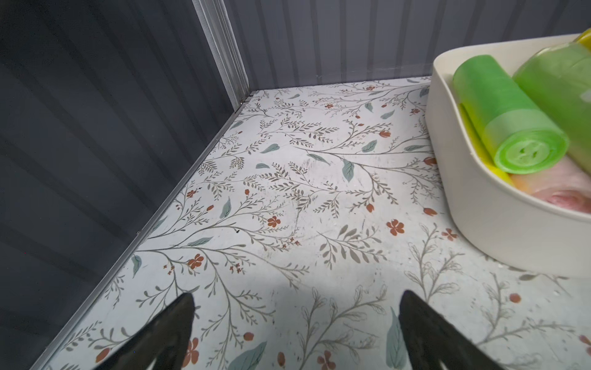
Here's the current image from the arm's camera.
The depth of the green roll at <508, 128> is 16 centimeters.
As the crow flies, the box wall at <479, 208> to the surface at <466, 188> is 2 centimeters.
The surface at <466, 188> is at a depth of 16 centimeters.
Measured from the camera, the box wall at <479, 208> is 15 centimeters away.
